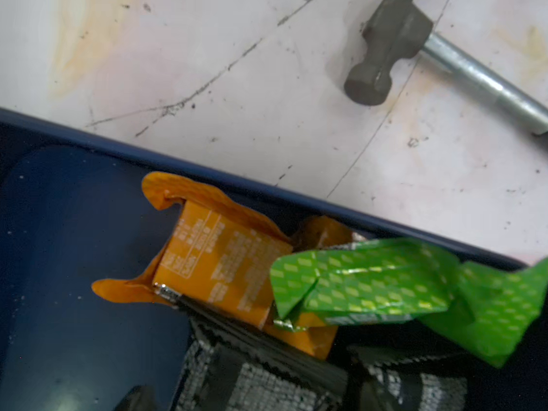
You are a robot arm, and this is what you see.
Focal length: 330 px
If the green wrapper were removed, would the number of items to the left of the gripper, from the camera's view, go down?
no
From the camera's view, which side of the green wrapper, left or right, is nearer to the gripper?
left
